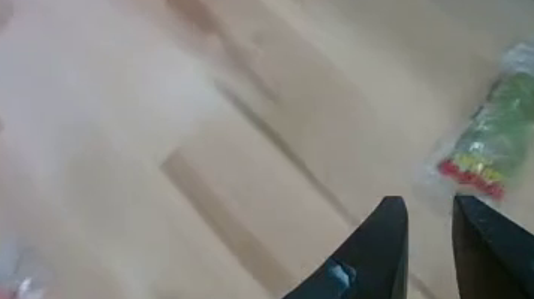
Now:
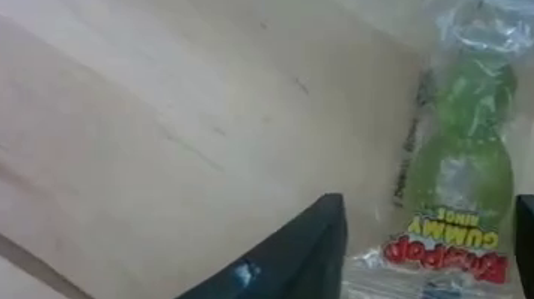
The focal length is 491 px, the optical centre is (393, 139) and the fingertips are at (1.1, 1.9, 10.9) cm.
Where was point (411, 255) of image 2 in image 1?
[451, 171]
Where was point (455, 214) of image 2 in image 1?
[481, 157]
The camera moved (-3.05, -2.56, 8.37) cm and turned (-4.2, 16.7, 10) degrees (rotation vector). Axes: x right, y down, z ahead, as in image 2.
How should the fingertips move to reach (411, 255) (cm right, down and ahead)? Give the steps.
In image 1: (451, 171)
Lens distortion: small
Without the rotation = (451, 171) rotated by (4.2, -16.7, -10) degrees = (309, 137)
Shift in y = 137 − 255 = -118 px
Pixels from centre = 137 − 139 = -2 px
Depth = (focal length × move down − pixels from centre × move ahead) ÷ shift = (491 × (-2.56) − (-2) × 8.37) ÷ (-118) = (-1256.96 − (-16.74)) ÷ (-118) = -1240.22 ÷ (-118) = 10.5 cm
Right of the camera = (x − centre x) × depth ÷ focal length = (411 − 393) × 10.5 ÷ 491 = 0.4 cm
Down from the camera = (y − centre y) × depth ÷ focal length = (255 − 139) × 10.5 ÷ 491 = 2.5 cm
From the fingertips = (right, down, depth) − fingertips = (0.4, 2.5, 10.5) − (1.1, 1.9, 10.9) = (-0.7, 0.6, -0.4) cm
If I closed now, would that point be between the fingertips? yes
